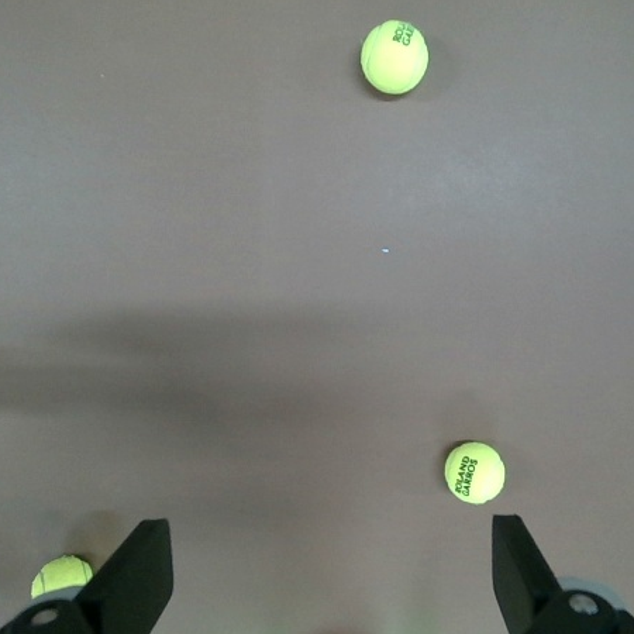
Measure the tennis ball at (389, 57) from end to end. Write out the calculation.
Actual size ≈ 6.6 cm
Edge pixels: (361, 57), (427, 57)
Apparent size = 427 - 361 = 66 px
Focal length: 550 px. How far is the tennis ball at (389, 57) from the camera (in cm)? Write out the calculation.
Depth = focal length × actual size / apparent size = 550 × 6.6 / 66 = 55.0 cm
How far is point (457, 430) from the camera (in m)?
0.66
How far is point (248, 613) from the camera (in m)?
0.71
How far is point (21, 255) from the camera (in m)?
0.63
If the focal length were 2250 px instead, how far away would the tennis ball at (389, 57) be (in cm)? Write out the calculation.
Depth = focal length × actual size / apparent size = 2250 × 6.6 / 66 = 225.0 cm
